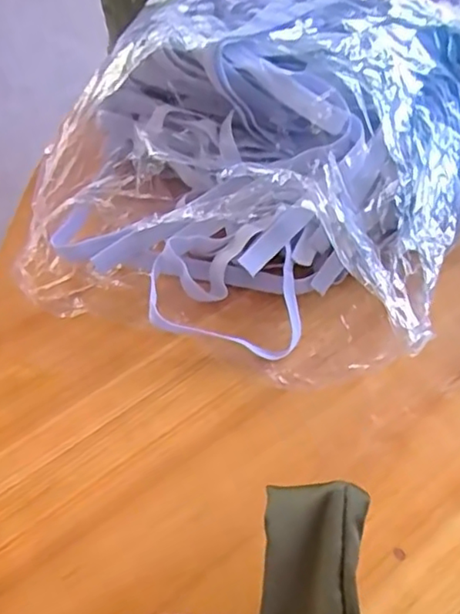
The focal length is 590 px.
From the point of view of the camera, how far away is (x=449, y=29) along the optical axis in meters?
0.41

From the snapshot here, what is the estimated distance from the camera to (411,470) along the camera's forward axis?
294 mm

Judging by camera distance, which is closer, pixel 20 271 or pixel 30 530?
pixel 30 530

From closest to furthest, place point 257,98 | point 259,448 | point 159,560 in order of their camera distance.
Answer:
point 159,560 → point 259,448 → point 257,98

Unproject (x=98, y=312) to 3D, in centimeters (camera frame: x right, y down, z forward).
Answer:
(-7.7, 0.4, 34.7)

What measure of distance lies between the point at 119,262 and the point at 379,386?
169 mm

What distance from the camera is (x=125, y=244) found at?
1.160 ft

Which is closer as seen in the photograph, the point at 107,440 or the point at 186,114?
the point at 107,440

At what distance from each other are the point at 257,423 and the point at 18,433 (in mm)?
127

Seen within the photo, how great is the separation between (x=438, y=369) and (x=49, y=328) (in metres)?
0.22

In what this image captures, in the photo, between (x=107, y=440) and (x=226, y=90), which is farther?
(x=226, y=90)

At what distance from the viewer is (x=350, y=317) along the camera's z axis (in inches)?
13.66

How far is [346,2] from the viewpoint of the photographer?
1.311ft

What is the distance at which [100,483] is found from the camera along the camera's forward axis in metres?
0.29

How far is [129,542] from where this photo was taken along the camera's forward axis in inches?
10.62

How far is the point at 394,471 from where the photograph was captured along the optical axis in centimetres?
29.3

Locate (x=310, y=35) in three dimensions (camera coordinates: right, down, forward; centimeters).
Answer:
(4.6, -15.4, 36.5)

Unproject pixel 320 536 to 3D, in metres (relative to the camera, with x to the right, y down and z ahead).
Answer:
(0.034, 0.086, 0.212)

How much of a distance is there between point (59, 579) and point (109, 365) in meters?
0.12

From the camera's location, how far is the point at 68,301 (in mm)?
350

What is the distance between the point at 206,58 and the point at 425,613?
1.012 feet

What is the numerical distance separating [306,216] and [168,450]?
146 millimetres

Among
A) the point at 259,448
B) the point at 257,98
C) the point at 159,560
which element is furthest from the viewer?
the point at 257,98
